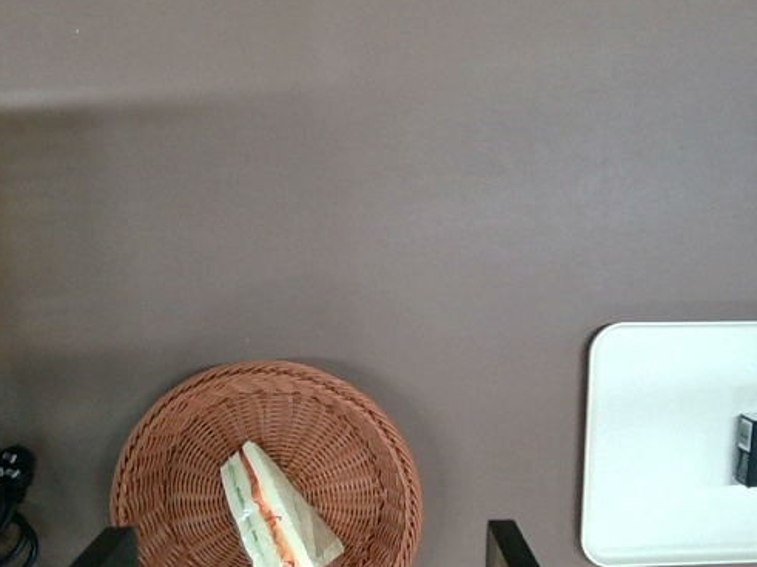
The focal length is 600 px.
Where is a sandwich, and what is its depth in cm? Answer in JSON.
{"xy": [279, 523], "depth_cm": 52.2}
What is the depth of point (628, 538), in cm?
63.9
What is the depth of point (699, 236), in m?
0.60
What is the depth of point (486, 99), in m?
0.57
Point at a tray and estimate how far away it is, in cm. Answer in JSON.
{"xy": [663, 481], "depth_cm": 63.3}
